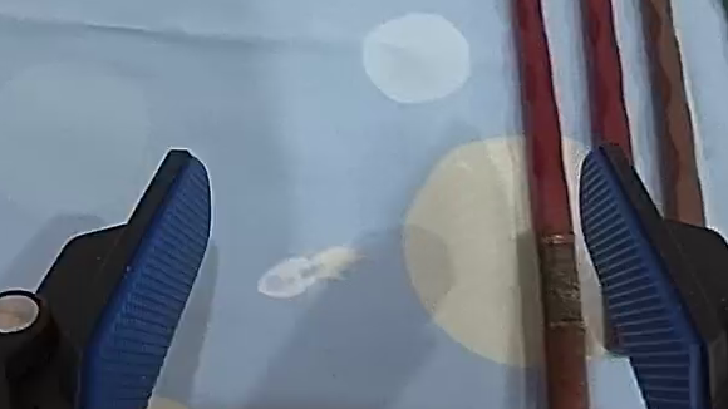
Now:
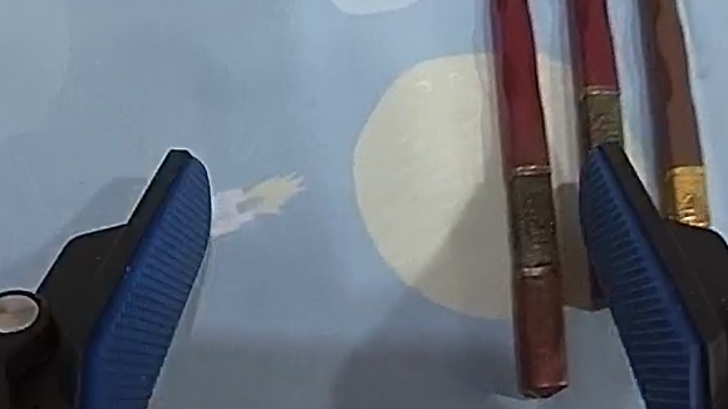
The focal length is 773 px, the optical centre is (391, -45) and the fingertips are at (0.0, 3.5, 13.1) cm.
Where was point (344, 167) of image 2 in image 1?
[395, 241]
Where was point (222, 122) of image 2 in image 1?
[283, 198]
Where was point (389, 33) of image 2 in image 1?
[432, 120]
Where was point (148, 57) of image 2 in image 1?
[215, 140]
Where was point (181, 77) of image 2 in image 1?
[244, 158]
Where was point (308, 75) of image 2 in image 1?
[360, 159]
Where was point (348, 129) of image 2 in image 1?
[397, 207]
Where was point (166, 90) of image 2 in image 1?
[230, 171]
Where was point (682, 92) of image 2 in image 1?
[689, 170]
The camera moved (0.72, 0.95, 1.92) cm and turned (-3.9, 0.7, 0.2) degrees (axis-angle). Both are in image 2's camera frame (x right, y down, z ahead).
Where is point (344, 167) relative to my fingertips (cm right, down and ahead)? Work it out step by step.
Same point in image 1: (395, 241)
Lens distortion: small
With the camera's turn undone = (395, 241) rotated by (3.9, -0.7, -0.2) degrees = (386, 183)
Shift in x = 386 − 344 = 42 px
Pixels from centre = 386 − 391 = -5 px
Depth = (focal length × move right − pixels from centre × move ahead) ÷ shift = (773 × 0.72 − (-5) × 1.92) ÷ 42 = (556.56 − (-9.6)) ÷ 42 = 566.16 ÷ 42 = 13.5 cm
Right of the camera = (x − centre x) × depth ÷ focal length = (344 − 391) × 13.5 ÷ 773 = -0.8 cm
Down from the camera = (y − centre y) × depth ÷ focal length = (167 − (-45)) × 13.5 ÷ 773 = 3.7 cm
Offset = (right, down, depth) − fingertips = (-0.8, 3.7, 13.5) − (0.0, 3.5, 13.1) = (-0.8, 0.2, 0.4) cm
Between the fingers? yes
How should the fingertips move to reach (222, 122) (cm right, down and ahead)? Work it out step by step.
Same point in image 1: (283, 198)
Lens distortion: small
With the camera's turn undone = (283, 198) rotated by (3.9, -0.7, -0.2) degrees = (276, 142)
Shift in x = 276 − 222 = 54 px
Pixels from centre = 276 − 391 = -115 px
Depth = (focal length × move right − pixels from centre × move ahead) ÷ shift = (773 × 0.72 − (-115) × 1.92) ÷ 54 = (556.56 − (-220.8)) ÷ 54 = 777.36 ÷ 54 = 14.4 cm
Right of the camera = (x − centre x) × depth ÷ focal length = (222 − 391) × 14.4 ÷ 773 = -3.1 cm
Down from the camera = (y − centre y) × depth ÷ focal length = (122 − (-45)) × 14.4 ÷ 773 = 3.1 cm
Offset = (right, down, depth) − fingertips = (-3.1, 3.1, 14.4) − (0.0, 3.5, 13.1) = (-3.1, -0.4, 1.3) cm
Between the fingers? maybe
